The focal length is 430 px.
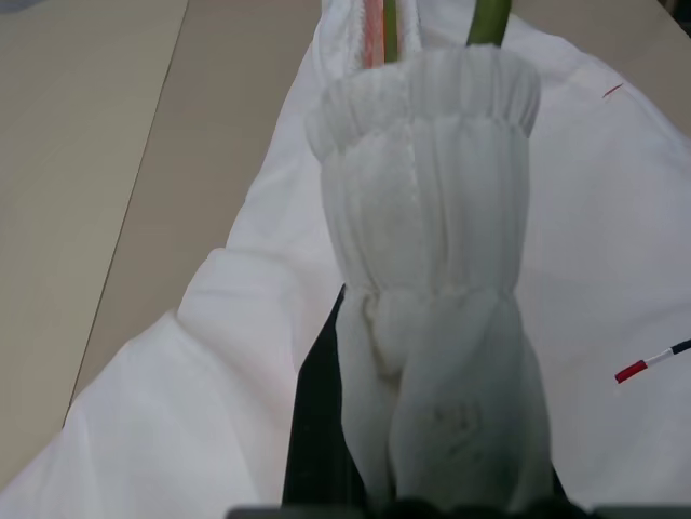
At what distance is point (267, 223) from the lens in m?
0.260

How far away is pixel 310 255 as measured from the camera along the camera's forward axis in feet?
0.781

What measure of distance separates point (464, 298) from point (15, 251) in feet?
1.325

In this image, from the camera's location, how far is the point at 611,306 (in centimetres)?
17.5

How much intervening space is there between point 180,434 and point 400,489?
0.604ft

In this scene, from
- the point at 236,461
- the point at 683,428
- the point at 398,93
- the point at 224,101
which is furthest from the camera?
the point at 224,101

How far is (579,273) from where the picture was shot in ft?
0.608

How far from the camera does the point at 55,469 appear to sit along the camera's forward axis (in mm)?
229

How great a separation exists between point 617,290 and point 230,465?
0.187 meters

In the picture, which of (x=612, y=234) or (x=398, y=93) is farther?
(x=612, y=234)

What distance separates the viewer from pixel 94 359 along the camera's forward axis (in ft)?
0.850

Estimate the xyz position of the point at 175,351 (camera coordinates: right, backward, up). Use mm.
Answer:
(-94, -236, -52)

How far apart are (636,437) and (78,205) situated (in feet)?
1.290

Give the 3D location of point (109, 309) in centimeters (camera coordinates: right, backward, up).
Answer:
(-15.3, -27.6, -3.3)

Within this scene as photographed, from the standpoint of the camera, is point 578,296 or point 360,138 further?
point 578,296

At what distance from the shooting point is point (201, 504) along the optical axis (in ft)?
0.624

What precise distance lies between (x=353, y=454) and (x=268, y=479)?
144 millimetres

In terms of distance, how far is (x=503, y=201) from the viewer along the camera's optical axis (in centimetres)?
6.8

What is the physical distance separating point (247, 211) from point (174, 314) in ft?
0.251

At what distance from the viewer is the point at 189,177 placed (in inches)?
12.29

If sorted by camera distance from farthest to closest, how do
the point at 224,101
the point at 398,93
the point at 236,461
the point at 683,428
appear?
1. the point at 224,101
2. the point at 236,461
3. the point at 683,428
4. the point at 398,93

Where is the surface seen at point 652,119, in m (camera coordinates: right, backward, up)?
(0.165, -0.224, 0.075)

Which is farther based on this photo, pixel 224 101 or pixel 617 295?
pixel 224 101
